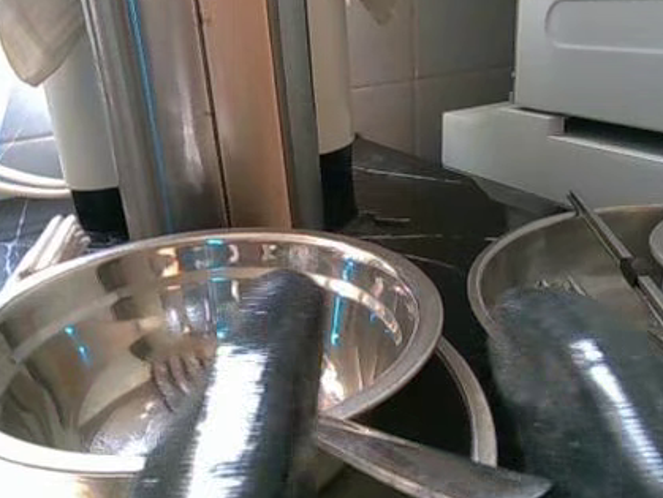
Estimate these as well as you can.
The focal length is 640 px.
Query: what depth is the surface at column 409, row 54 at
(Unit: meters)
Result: 0.641 m.
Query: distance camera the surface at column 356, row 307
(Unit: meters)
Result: 0.213 m.
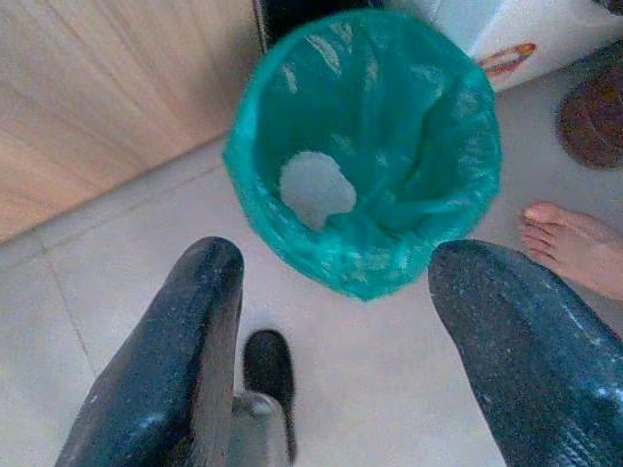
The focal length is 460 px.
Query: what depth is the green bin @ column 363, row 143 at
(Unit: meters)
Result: 0.610 m.
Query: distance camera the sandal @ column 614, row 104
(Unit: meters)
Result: 0.595 m.
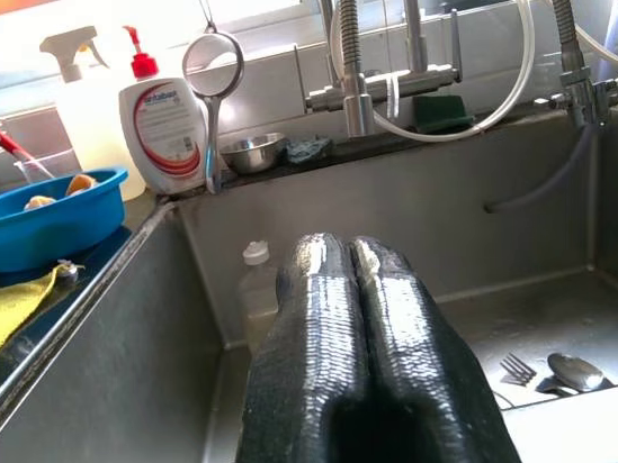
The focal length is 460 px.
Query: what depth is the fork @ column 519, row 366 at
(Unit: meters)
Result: 0.489 m.
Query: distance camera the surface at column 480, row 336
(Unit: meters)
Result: 0.547 m.
